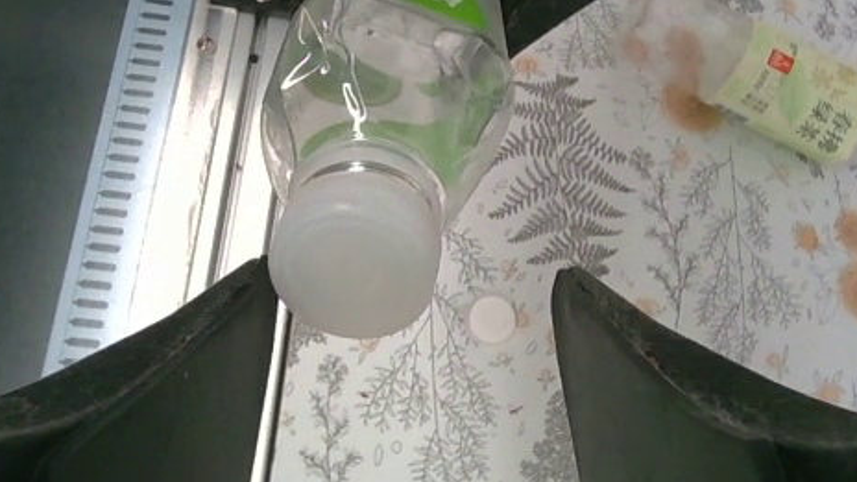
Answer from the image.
The width across the white cap seen at <355, 241> works out to 3.2 centimeters.
A straight line from the pale yellow-green label seen at <795, 93> to the bottle seen at <388, 98> would be 39.6 centimeters long.
Measured from the camera, the white cap seen at <355, 241> is 13.3 centimeters away.
The bottle seen at <388, 98> is at a depth of 15.9 centimeters.
